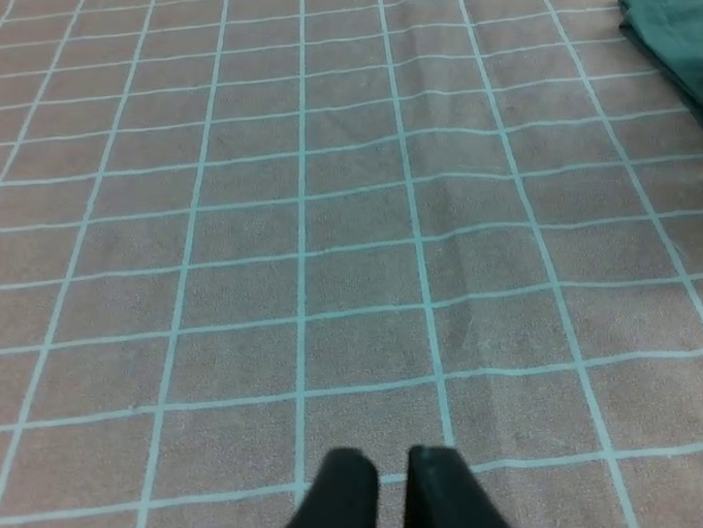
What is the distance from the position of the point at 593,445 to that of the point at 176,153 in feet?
0.833

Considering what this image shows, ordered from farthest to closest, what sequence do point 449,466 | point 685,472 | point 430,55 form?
point 430,55 → point 685,472 → point 449,466

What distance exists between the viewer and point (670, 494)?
0.270 meters

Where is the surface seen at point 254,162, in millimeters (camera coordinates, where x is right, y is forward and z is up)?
(-45, 437, 47)

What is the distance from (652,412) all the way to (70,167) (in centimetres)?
29.3

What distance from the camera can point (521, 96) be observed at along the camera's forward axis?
1.505ft

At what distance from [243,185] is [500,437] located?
0.610ft

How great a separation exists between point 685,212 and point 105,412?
236 mm

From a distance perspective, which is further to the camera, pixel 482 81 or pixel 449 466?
pixel 482 81

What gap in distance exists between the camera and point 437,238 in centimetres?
37.8

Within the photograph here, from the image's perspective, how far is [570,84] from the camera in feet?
1.520

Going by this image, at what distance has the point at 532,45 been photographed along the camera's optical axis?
0.501m

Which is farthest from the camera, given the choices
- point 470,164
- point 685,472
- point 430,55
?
point 430,55

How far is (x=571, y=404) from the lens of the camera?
11.83 inches

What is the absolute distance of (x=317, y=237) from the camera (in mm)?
387

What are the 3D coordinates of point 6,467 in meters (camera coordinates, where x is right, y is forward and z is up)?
(-0.112, 0.307, -0.066)

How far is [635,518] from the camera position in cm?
26.5

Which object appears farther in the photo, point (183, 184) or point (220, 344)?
point (183, 184)

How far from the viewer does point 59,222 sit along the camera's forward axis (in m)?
0.415

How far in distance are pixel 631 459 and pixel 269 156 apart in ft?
0.754

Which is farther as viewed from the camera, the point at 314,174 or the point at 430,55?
the point at 430,55

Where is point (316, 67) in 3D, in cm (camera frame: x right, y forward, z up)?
(-1.9, 50.9, 10.7)
